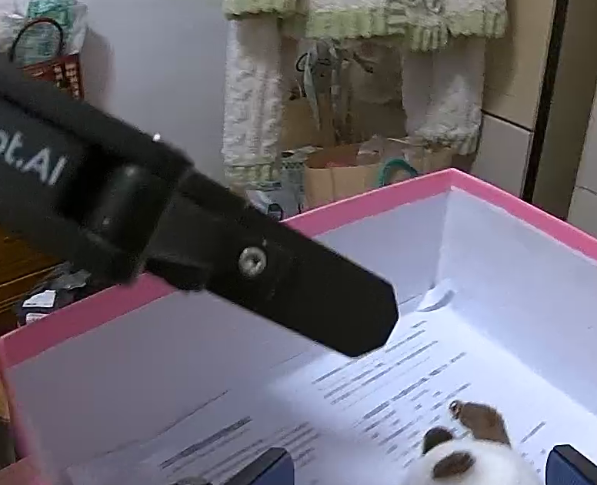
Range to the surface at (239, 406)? 0.325 m
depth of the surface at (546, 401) 0.322 m
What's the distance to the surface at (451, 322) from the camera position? 0.389 m
